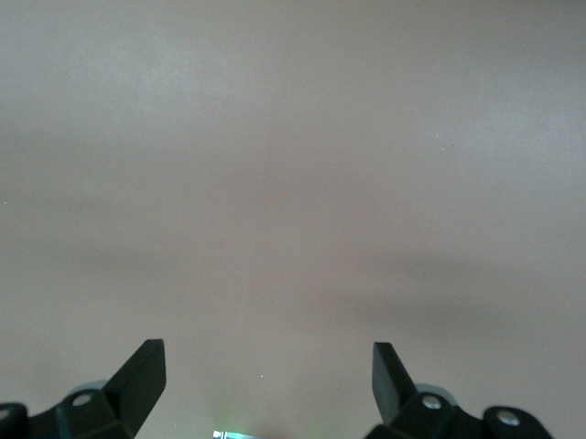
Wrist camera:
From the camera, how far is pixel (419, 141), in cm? around 53.1 centimetres
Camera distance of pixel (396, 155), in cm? around 53.6 centimetres
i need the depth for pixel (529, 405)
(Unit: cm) around 61.1 centimetres
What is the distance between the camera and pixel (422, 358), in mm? around 602 millimetres
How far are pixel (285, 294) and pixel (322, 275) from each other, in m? around 0.071 metres
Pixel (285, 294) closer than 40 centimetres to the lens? no
